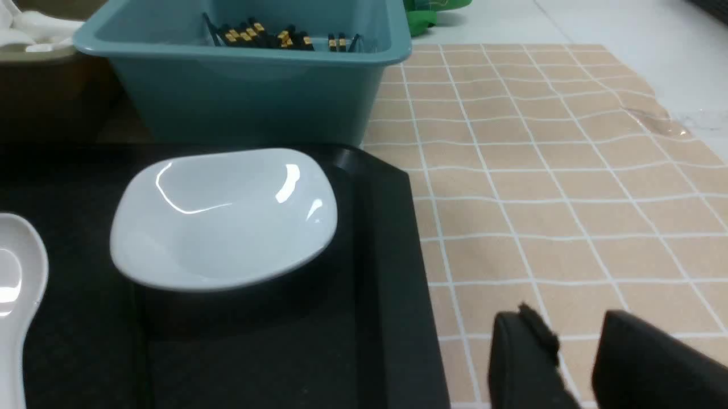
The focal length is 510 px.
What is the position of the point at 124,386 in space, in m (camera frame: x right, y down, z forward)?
(-0.121, 0.084, 0.252)

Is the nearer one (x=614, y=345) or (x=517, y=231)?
(x=614, y=345)

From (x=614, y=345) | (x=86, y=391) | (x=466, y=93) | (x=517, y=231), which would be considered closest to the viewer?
(x=614, y=345)

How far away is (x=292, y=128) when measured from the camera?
0.40m

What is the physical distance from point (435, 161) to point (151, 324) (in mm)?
230

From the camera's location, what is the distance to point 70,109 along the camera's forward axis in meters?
0.38

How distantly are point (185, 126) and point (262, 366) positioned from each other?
208 mm

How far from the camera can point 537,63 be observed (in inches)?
21.05

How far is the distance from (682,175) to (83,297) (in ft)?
1.33

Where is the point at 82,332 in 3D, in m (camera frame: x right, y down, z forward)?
(-0.156, 0.063, 0.277)

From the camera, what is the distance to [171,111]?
14.75 inches

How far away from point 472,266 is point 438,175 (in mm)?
97

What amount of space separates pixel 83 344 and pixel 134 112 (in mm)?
236

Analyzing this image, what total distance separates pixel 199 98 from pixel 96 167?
0.10m

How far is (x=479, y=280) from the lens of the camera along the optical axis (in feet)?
1.00

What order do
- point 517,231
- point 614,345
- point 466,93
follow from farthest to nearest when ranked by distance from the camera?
point 466,93
point 517,231
point 614,345

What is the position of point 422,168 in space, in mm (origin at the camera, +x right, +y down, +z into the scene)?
(36, -34, 393)

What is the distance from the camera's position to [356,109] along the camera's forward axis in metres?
0.39

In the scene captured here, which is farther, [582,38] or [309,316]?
[582,38]

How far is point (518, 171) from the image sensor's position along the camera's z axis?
38.6 cm

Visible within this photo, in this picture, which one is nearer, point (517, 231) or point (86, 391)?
point (86, 391)

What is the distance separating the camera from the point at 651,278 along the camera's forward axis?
30.1 cm

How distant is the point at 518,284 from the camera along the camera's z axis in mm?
300
